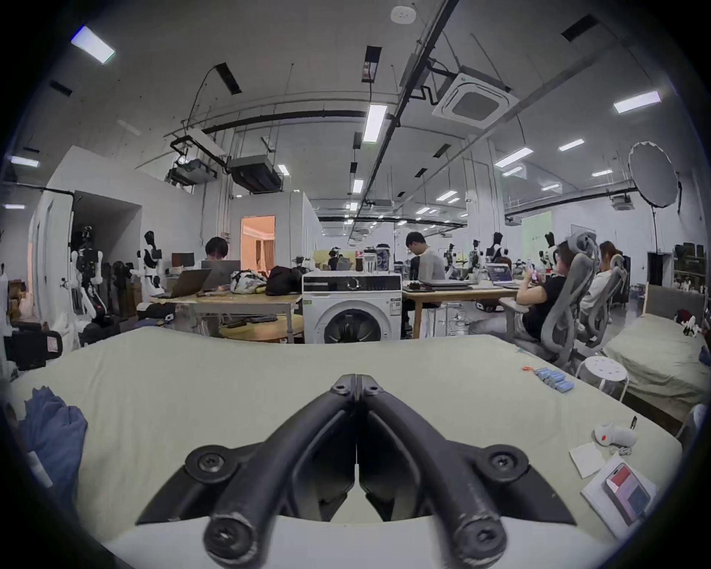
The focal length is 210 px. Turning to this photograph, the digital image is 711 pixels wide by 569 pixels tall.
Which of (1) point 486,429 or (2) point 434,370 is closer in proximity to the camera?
(1) point 486,429

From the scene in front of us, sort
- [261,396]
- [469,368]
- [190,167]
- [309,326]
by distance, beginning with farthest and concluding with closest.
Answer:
[190,167], [309,326], [469,368], [261,396]

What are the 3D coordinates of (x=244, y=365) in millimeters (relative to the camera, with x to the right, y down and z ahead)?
(-396, 289, 649)

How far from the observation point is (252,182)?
4721 mm

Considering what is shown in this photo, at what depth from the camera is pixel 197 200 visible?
4.655 metres

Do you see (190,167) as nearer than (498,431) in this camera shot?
No

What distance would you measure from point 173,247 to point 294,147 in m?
5.063

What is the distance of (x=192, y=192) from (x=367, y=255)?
6.363 metres

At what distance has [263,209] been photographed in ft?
18.658

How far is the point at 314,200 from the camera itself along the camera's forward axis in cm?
809.9

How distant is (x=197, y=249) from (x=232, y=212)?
5.226 feet

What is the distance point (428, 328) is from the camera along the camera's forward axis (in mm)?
2213

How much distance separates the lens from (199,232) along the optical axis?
15.686 feet

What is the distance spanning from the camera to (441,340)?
91.4 centimetres

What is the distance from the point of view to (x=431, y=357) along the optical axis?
0.737 m

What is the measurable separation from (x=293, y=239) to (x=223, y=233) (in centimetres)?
215.4

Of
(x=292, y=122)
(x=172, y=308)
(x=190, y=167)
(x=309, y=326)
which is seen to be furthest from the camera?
(x=292, y=122)

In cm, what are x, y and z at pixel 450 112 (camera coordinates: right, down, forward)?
(145.3, -263.6, 229.8)

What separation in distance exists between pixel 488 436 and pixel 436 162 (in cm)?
924.7

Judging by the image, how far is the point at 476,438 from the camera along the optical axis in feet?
1.002

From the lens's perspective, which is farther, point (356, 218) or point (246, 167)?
point (356, 218)

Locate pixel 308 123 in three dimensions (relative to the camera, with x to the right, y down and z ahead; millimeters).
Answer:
(-1373, -4739, 4917)

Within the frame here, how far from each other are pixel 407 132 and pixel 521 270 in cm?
523.9
